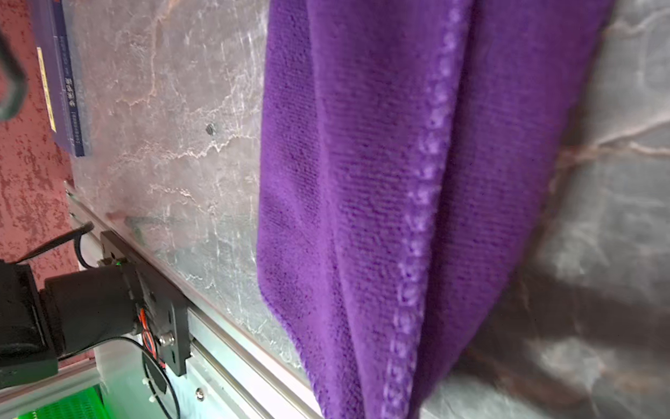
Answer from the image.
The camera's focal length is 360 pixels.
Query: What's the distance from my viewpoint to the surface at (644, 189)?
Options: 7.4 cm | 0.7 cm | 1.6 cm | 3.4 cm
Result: 7.4 cm
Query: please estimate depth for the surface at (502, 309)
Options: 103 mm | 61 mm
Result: 103 mm
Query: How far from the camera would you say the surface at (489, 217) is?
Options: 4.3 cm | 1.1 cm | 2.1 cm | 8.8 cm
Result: 8.8 cm
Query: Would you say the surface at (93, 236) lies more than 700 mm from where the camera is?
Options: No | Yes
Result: No
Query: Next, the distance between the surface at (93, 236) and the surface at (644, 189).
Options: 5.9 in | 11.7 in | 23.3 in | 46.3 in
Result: 23.3 in
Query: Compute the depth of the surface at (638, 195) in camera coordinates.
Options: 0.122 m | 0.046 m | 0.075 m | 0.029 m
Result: 0.075 m
